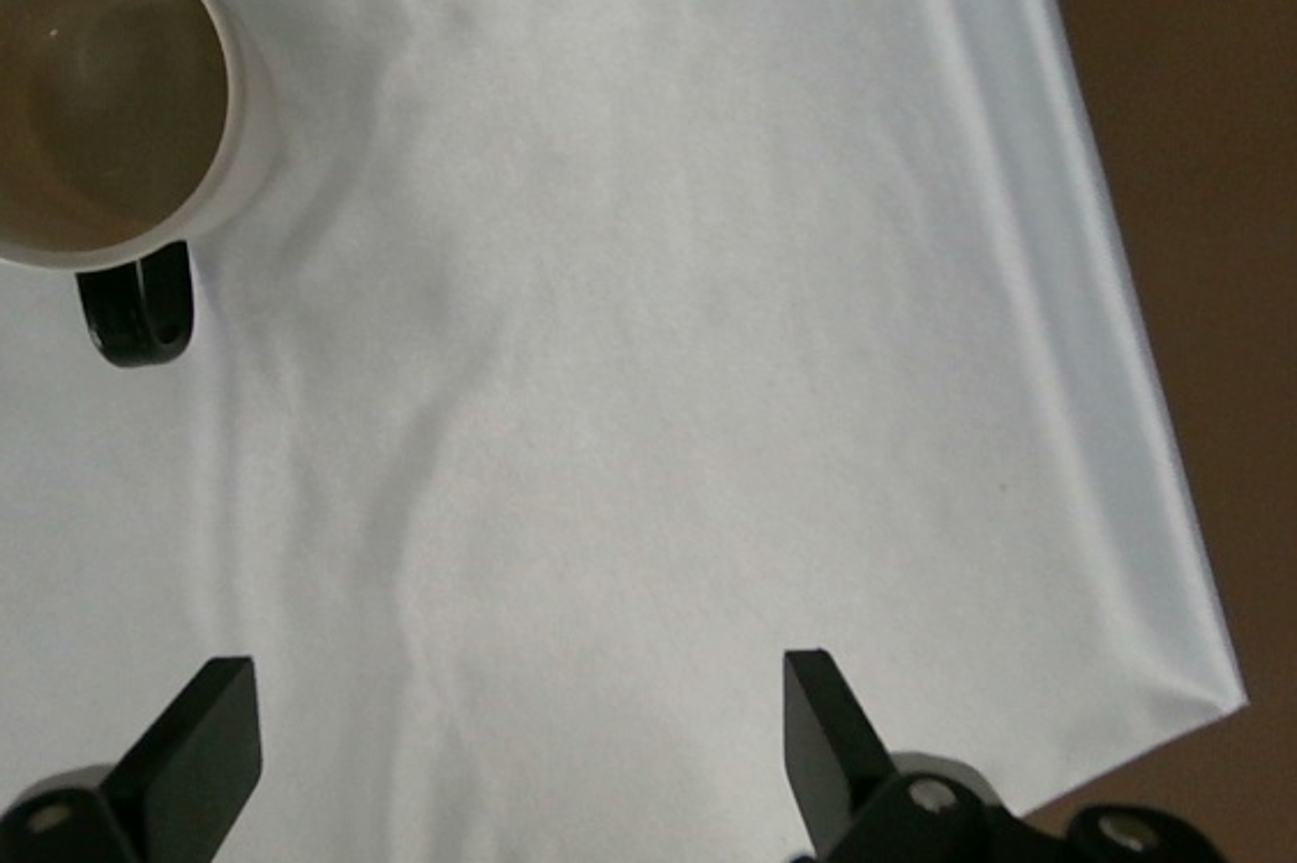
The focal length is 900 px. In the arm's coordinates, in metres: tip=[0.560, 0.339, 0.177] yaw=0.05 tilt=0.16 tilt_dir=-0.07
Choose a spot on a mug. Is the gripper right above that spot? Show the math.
Mug: pixel (56, 88)
Where the gripper would land: (472, 436)
Gap right in the image ≈ -0.133 m
Gap up in the image ≈ 0.126 m
Image right, in the arm's axes = (cos(yaw), sin(yaw)) = (cos(0.05), sin(0.05)) = (0.999, 0.050)
Image up, in the arm's axes = (-sin(yaw), cos(yaw)) = (-0.050, 0.999)
Move = gap right * image right + gap up * image up = -0.133 * (0.999, 0.050) + 0.126 * (-0.050, 0.999) = (-0.139, 0.119) m
Goal = tip + move = (0.560, 0.339) + (-0.139, 0.119) = (0.421, 0.458) m
Length of the move = sqrt((-0.139)^2 + 0.119^2) = 0.183 m
Lined up (within 0.02 m)? 0.183 >= 0.02, so no
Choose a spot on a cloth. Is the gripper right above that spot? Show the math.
Cloth: pixel (672, 331)
Where the gripper would land: (472, 436)
Gap right in the image ≈ 0.078 m
Gap up in the image ≈ 0.038 m
Image right, in the arm's axes = (cos(yaw), sin(yaw)) = (cos(0.05), sin(0.05)) = (0.999, 0.050)
Image up, in the arm's axes = (-sin(yaw), cos(yaw)) = (-0.050, 0.999)
Move = gap right * image right + gap up * image up = 0.078 * (0.999, 0.050) + 0.038 * (-0.050, 0.999) = (0.076, 0.042) m
Goal = tip + move = (0.560, 0.339) + (0.076, 0.042) = (0.636, 0.381) m
Length of the move = sqrt(0.076^2 + 0.042^2) = 0.087 m
Lined up (within 0.02 m)? 0.087 >= 0.02, so no
